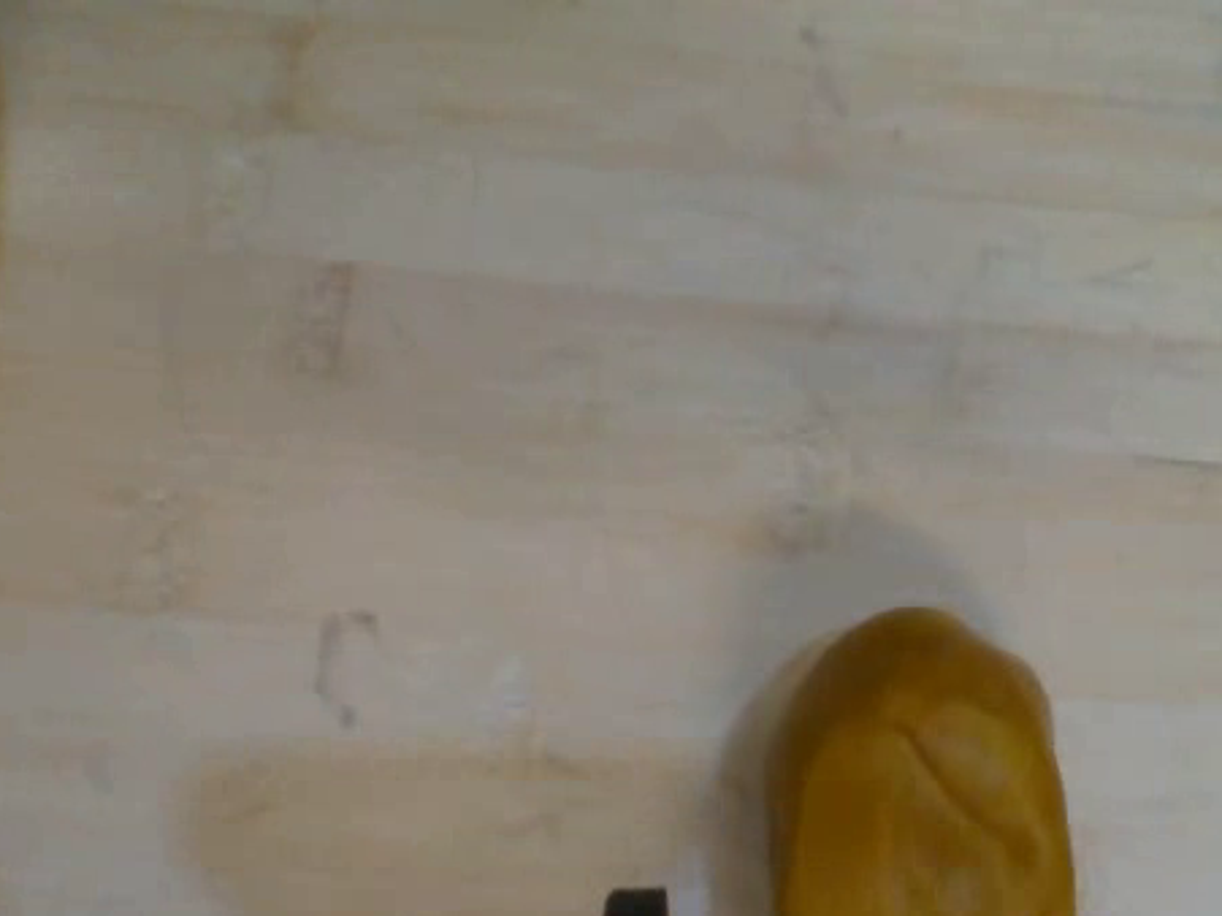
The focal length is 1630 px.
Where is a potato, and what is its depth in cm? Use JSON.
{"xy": [919, 876], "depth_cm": 26.5}
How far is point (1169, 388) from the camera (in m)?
0.335
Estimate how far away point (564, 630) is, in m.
0.326
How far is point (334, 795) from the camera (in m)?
0.321
